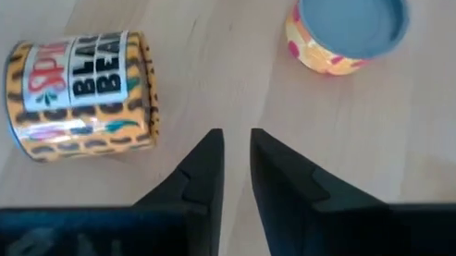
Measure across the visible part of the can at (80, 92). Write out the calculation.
True size ≈ 5.7 cm
Edges: (73, 37), (88, 155)
Size in the image = √((88 - 73)² + (155 - 37)²) = 119 px
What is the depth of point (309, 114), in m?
0.190
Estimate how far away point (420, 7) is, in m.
0.209
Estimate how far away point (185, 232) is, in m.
0.034
